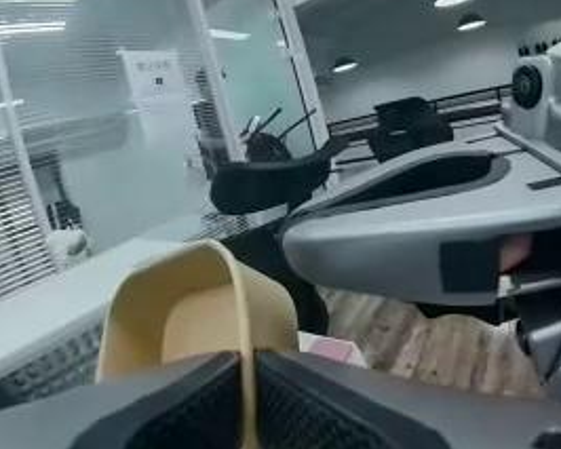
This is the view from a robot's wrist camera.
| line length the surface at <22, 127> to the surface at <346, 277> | 50.8 in |
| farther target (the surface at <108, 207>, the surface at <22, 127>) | the surface at <108, 207> |
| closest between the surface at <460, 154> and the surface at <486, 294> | the surface at <486, 294> |
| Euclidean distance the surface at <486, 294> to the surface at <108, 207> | 52.9 in |
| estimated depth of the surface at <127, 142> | 49.1 in |
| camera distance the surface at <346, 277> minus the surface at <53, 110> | -34.6 in |
